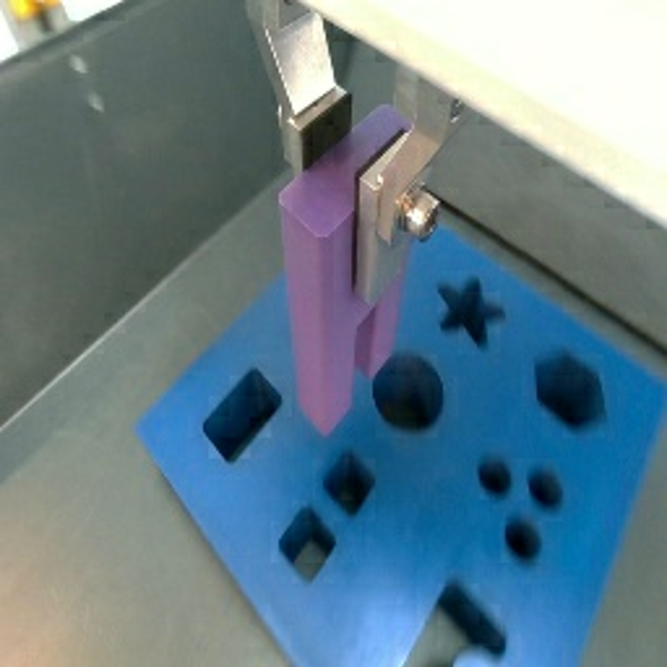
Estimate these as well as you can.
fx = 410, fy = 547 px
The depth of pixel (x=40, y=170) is 27 cm.
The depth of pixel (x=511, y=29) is 6 cm.
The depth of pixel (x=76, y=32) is 27 cm.
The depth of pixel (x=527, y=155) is 34 cm.
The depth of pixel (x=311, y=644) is 18 cm.
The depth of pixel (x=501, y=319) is 27 cm.
